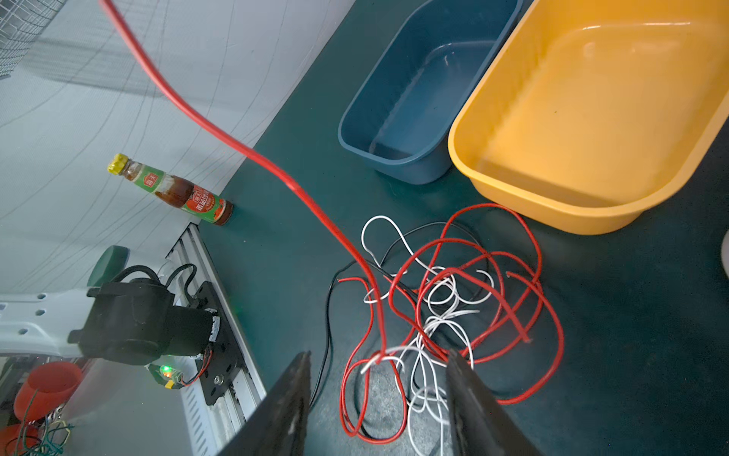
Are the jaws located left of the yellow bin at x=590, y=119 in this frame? yes
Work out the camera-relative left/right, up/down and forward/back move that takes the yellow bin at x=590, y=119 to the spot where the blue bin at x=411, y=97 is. left 6.1 inches, up 3.3 inches, forward 5.7 inches
